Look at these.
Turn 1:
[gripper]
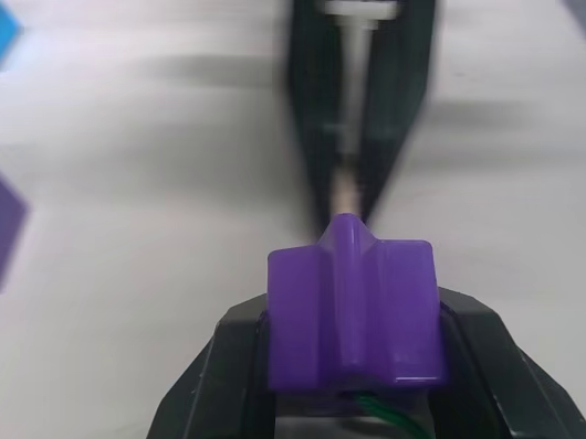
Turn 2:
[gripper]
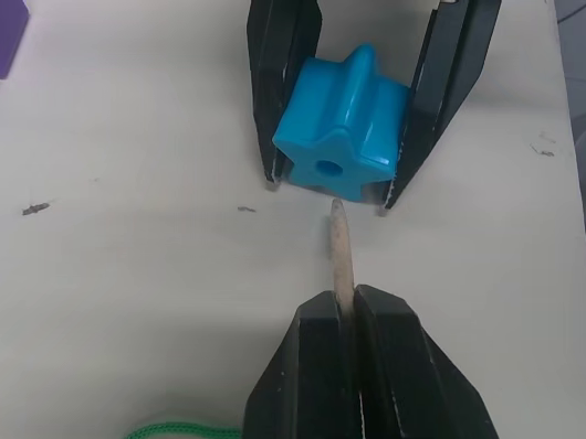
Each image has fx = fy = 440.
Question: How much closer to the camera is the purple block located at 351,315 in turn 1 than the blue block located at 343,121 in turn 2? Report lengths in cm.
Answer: 3cm.

